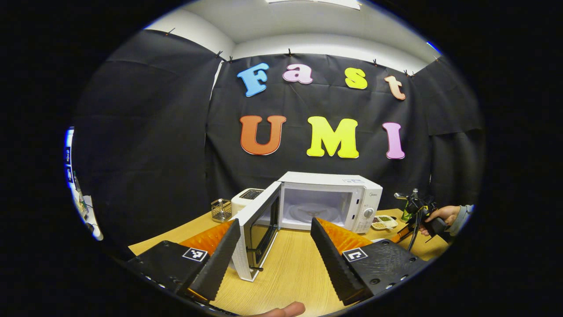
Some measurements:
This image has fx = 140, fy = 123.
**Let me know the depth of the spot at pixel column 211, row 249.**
7.7 cm

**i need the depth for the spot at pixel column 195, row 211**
79.0 cm

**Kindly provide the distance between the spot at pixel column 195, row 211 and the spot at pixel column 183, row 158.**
42.3 cm

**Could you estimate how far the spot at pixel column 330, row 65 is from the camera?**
79.3 cm

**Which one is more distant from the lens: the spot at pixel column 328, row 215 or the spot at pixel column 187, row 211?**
The spot at pixel column 187, row 211

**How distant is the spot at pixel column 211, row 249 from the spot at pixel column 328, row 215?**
58.2 cm

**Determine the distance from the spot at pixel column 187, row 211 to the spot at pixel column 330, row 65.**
157.5 cm

